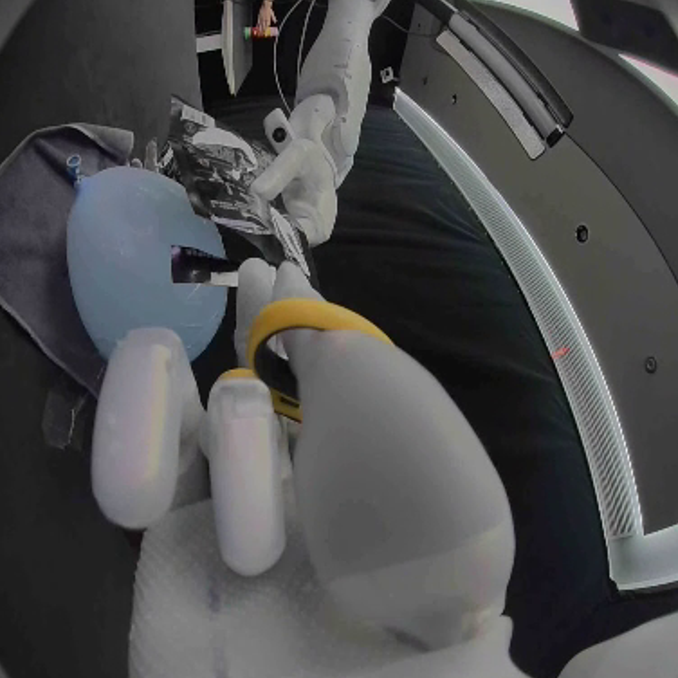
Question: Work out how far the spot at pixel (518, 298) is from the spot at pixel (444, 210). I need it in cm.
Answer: About 68.2cm

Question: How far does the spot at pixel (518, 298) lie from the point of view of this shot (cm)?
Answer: About 123.2cm

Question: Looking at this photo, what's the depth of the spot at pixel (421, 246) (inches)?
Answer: About 49.9in

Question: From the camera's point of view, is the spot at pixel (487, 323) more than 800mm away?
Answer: Yes

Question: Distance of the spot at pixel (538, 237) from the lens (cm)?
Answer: About 112.6cm

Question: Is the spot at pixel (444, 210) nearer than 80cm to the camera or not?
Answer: No

